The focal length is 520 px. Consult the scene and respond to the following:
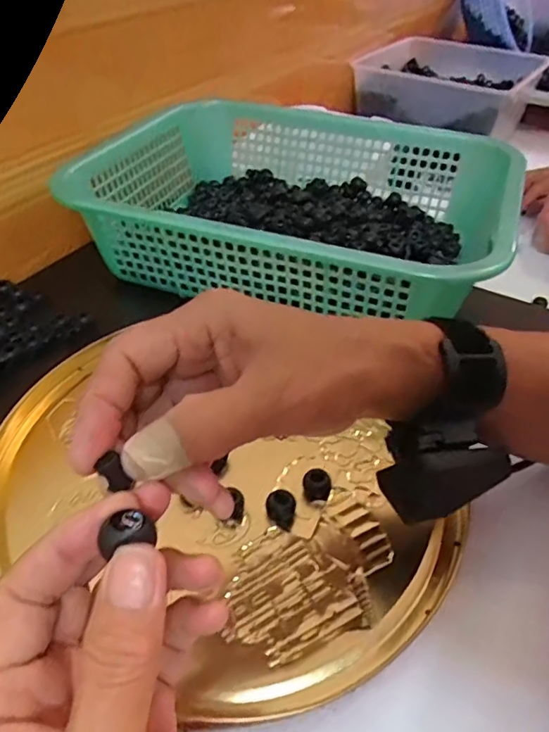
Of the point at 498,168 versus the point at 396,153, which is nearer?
the point at 498,168

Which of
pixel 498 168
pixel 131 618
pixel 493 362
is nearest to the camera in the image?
pixel 131 618

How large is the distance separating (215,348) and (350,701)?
17.9 centimetres

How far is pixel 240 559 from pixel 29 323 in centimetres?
29.1

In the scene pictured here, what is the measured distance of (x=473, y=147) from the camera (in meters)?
0.556

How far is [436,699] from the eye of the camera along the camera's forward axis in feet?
0.826

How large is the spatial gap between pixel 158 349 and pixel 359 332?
0.272ft

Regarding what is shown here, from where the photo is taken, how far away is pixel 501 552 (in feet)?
1.025

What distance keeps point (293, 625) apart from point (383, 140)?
1.732 ft

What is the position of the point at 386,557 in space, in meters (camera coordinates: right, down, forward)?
(0.063, 0.108, 0.295)

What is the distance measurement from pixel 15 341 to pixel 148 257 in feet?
0.435

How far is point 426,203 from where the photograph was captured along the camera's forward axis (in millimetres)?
606

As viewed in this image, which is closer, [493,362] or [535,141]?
[493,362]

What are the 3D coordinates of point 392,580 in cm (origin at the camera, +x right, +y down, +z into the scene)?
(6.5, 11.8, 28.8)

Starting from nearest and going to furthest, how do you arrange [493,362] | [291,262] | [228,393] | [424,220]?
[228,393] < [493,362] < [291,262] < [424,220]

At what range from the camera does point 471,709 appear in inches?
9.86

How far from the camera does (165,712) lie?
0.616 ft

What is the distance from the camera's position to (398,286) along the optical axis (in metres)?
0.378

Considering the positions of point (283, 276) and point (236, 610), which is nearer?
point (236, 610)

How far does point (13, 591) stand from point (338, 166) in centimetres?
58.8

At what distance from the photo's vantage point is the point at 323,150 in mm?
623

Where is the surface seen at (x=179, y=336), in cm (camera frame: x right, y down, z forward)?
(-3.6, -1.1, 20.1)

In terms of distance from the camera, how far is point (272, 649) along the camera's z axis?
0.258m
